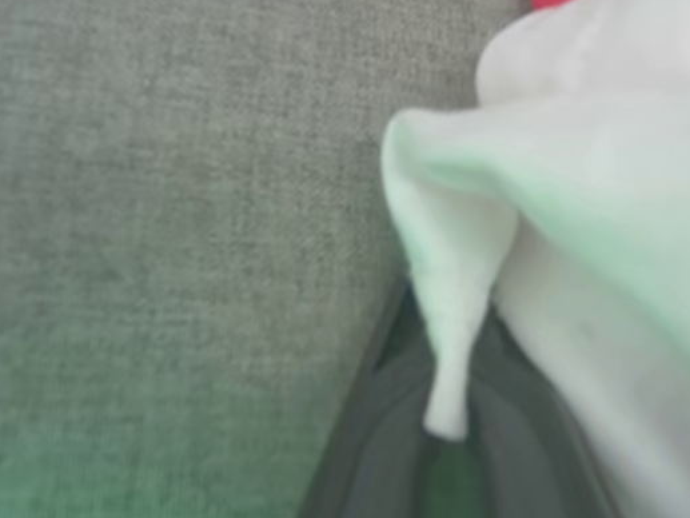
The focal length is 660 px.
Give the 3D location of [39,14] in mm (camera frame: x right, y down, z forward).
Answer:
(-43, -35, 97)

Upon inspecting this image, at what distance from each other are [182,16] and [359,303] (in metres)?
0.050

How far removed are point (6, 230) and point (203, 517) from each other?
0.043m

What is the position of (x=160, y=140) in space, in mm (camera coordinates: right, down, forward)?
(-25, -17, 94)

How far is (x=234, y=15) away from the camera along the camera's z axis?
0.326 feet

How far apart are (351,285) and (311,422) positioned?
1.8 cm

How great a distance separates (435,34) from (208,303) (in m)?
0.053

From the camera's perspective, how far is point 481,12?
103mm

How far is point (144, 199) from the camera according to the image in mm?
93

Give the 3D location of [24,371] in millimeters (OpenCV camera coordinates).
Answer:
(-38, 13, 88)

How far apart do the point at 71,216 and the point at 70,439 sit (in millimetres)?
27

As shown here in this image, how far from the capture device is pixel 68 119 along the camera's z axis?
3.71 inches

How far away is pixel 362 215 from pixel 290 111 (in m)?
0.019

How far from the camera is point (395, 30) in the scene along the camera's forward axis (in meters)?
0.101

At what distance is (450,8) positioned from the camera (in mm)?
103

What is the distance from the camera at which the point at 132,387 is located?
0.291 feet

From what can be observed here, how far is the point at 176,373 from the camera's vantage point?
0.089 metres

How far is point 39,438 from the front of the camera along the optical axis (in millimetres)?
87
